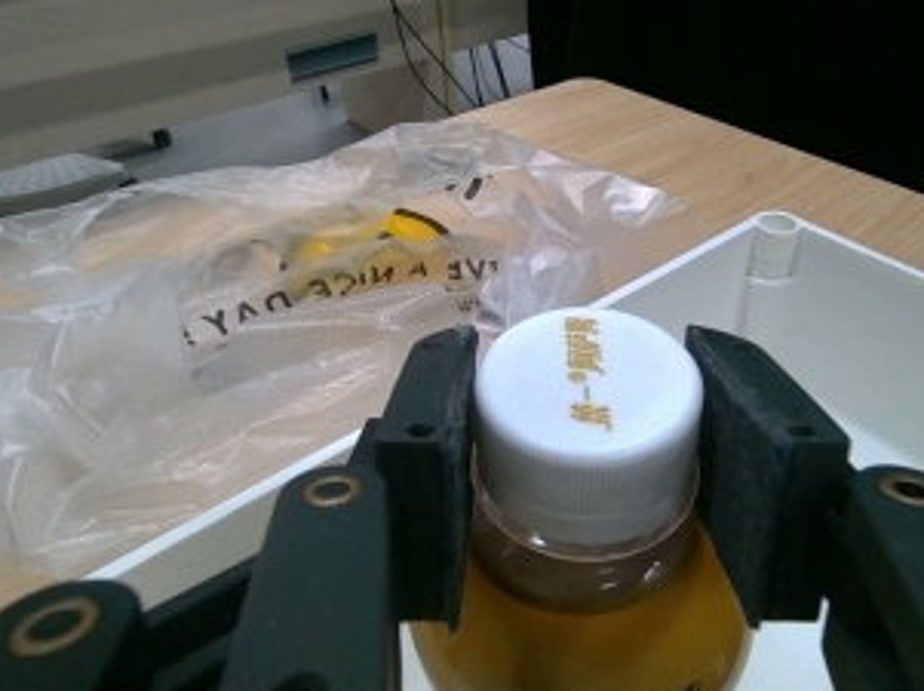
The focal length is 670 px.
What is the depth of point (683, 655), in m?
0.085
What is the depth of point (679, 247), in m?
0.302
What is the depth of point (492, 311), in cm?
34.1
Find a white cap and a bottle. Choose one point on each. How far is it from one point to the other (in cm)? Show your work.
White cap: at (587, 388), depth ~ 8.7 cm
Bottle: at (603, 618), depth ~ 8.5 cm
Gap in the image plane ~ 2.9 cm
Depth gap = 8.7 - 8.5 = 0.2 cm
Total distance = sqrt(gap in the image plane**2 + depth gap**2) = sqrt(2.9**2 + 0.2**2) = 2.9 cm
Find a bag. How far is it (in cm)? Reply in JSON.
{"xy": [158, 333], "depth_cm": 28.2}
